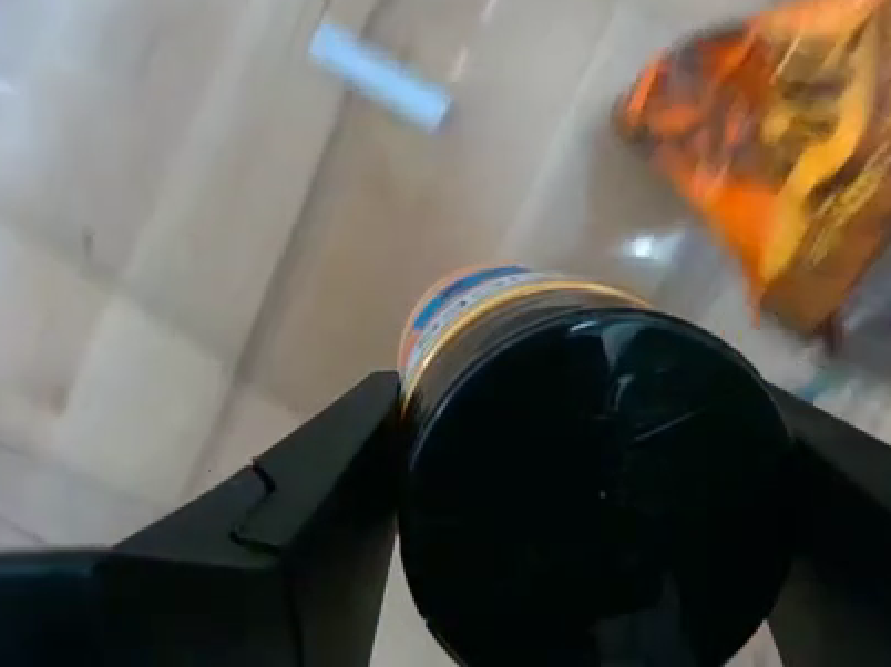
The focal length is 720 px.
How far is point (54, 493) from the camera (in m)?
0.190
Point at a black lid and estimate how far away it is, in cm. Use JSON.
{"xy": [595, 548], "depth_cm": 7.8}
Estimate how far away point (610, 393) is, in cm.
7.7
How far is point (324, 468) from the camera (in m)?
0.073
